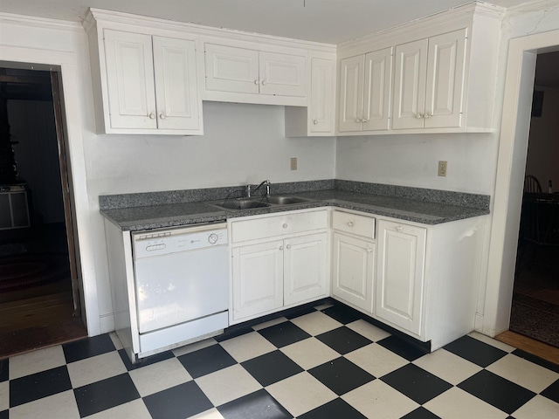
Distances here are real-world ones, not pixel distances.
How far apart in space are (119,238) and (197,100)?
102 cm

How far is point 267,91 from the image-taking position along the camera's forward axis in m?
2.90

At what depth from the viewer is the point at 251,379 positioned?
86.9 inches

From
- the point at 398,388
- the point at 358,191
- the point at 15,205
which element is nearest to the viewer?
the point at 398,388

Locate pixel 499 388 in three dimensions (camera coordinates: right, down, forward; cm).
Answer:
(117, 96, 210)

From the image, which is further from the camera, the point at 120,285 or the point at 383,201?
the point at 383,201

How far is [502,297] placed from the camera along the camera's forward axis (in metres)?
2.62

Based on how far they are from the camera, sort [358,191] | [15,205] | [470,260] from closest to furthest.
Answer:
[470,260]
[358,191]
[15,205]

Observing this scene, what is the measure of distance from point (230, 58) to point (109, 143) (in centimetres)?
100

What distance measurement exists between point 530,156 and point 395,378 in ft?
17.0

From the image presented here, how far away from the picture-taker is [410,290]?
8.10 feet

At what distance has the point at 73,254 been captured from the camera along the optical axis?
2840 mm

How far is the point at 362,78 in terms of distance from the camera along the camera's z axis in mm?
2996

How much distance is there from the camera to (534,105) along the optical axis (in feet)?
18.7

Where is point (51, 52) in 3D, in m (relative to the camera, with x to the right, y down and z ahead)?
(-1.39, -0.96, 2.40)

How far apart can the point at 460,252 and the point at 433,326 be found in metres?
0.49

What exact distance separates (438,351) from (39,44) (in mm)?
3085

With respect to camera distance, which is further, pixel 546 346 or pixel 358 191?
pixel 358 191

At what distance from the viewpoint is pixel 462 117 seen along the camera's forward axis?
2.38 metres

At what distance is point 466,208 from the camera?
2656 millimetres

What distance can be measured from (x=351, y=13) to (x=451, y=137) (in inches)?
43.2

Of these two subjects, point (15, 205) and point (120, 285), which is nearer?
point (120, 285)

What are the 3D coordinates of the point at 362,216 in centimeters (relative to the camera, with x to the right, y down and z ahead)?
(57, 5, 274)
